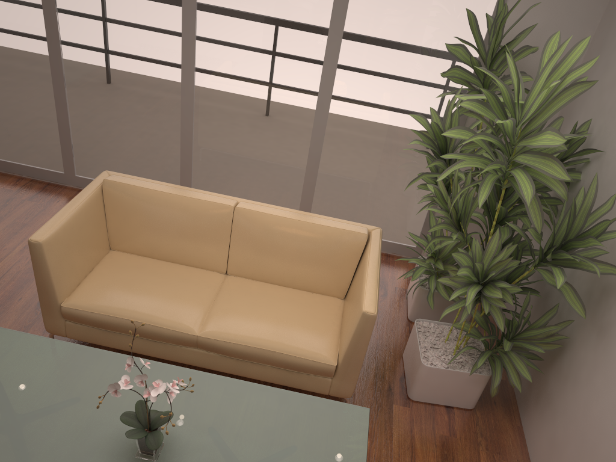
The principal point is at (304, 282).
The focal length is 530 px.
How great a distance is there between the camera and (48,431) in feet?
6.78

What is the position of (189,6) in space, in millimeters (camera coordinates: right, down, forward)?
(-779, -1886, 3625)

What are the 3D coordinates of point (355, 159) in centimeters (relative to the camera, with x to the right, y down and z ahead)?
(40, -95, 409)

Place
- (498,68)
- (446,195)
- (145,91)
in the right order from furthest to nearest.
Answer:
(145,91), (498,68), (446,195)

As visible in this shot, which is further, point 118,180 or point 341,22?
point 341,22

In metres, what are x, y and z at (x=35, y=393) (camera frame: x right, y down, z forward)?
(-1.11, 0.46, 2.19)

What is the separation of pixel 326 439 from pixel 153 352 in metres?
1.22

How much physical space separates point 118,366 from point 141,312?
1.79ft

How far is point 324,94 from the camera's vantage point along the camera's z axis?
383 cm

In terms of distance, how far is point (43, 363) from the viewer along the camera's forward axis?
2326 millimetres

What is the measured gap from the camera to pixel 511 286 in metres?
2.54

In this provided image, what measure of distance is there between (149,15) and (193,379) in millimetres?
2715

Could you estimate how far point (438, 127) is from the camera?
2.96 metres

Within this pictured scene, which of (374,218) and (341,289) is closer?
(341,289)

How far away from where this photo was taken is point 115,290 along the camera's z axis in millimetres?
2984

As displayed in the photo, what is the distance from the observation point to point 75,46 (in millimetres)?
3907

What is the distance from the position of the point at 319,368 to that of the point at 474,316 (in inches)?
35.7

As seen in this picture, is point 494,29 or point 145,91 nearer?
point 494,29

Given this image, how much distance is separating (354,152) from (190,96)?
1.30 meters

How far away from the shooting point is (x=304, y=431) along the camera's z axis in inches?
88.5

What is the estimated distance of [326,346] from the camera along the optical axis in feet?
9.50

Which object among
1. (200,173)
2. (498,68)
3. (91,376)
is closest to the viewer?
(91,376)

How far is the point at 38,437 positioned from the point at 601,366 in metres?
2.47
